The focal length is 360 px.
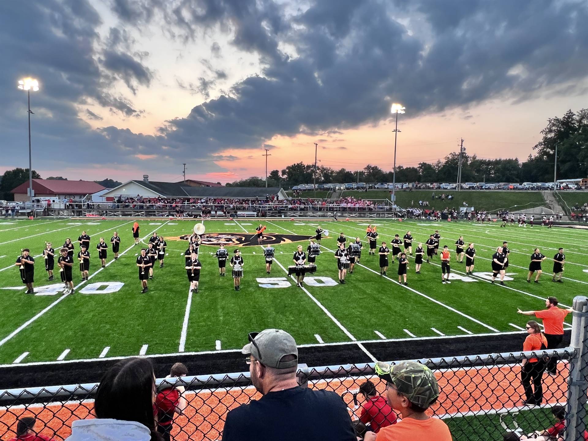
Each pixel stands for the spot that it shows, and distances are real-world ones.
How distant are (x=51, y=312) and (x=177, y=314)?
12.4 feet

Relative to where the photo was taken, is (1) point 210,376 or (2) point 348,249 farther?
(2) point 348,249

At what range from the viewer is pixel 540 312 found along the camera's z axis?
276 inches

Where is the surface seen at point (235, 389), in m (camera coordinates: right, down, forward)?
(-1.11, 3.22, 6.82)

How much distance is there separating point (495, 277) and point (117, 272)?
16.6 metres

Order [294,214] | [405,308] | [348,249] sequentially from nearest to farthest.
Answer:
1. [405,308]
2. [348,249]
3. [294,214]

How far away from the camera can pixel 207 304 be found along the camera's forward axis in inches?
465

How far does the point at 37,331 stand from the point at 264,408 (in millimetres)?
10256

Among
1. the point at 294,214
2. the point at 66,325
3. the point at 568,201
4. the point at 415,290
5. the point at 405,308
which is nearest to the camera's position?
the point at 66,325

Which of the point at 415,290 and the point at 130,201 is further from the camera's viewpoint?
the point at 130,201

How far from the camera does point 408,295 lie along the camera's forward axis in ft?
43.9

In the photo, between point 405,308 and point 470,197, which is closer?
point 405,308

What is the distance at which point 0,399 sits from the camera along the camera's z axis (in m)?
2.01

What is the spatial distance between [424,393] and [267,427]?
1012mm

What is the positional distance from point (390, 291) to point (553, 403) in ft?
25.1

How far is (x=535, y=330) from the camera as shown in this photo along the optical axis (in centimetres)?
609

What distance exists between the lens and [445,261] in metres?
15.4

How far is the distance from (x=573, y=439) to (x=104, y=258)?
17.9 m

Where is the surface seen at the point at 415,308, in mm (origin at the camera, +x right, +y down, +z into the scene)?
(3987, 2888, 11766)

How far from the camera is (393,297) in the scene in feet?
42.8

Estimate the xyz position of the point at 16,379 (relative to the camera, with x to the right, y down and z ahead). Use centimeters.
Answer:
(-543, 310, 698)

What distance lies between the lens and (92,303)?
11.6 m

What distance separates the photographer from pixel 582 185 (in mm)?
63406
